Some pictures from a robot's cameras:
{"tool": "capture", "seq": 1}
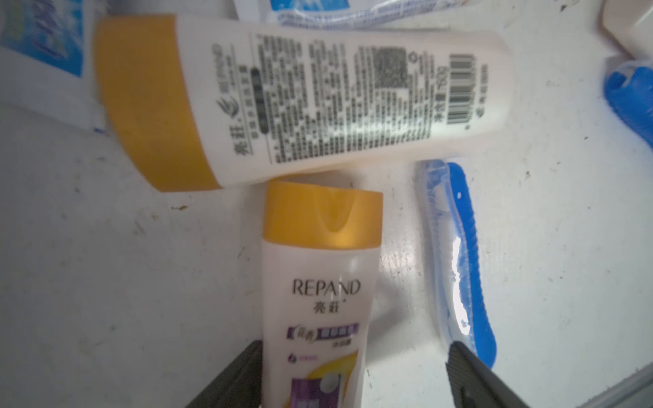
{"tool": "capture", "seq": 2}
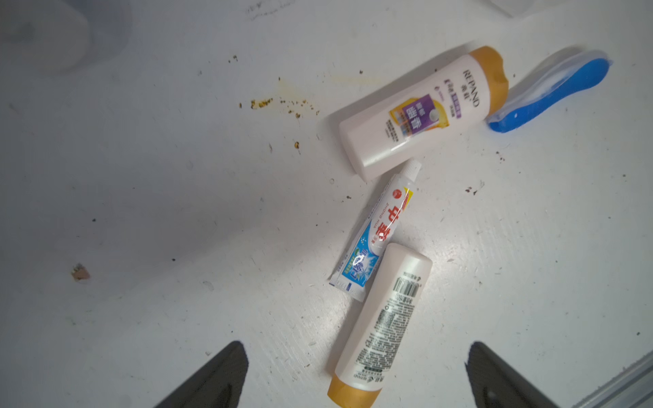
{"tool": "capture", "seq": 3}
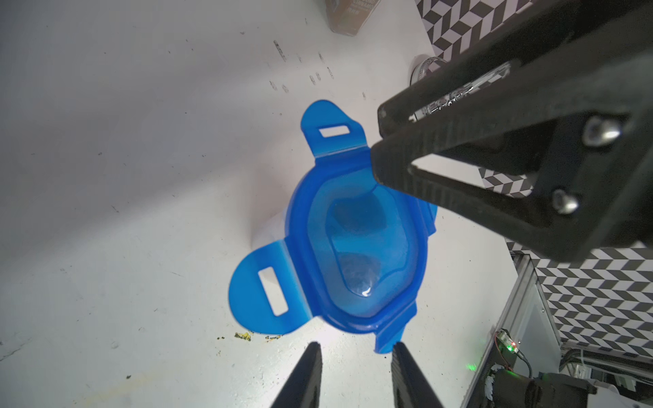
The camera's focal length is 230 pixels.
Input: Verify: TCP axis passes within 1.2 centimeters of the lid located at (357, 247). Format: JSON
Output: {"result": false}
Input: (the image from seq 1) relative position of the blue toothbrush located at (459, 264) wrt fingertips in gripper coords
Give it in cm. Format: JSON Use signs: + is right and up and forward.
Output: {"right_cm": 5.1, "up_cm": 2.4, "forward_cm": 2.1}
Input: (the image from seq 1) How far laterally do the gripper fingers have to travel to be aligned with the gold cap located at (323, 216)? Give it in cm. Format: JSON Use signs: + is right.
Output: {"right_cm": -0.6}
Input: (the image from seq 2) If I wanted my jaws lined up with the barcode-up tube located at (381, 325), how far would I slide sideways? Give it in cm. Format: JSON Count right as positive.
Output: {"right_cm": 2.5}
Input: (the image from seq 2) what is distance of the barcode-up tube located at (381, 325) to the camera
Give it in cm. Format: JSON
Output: {"result_cm": 16.5}
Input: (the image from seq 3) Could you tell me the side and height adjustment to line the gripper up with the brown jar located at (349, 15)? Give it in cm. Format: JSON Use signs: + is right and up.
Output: {"right_cm": 0.4, "up_cm": 17.1}
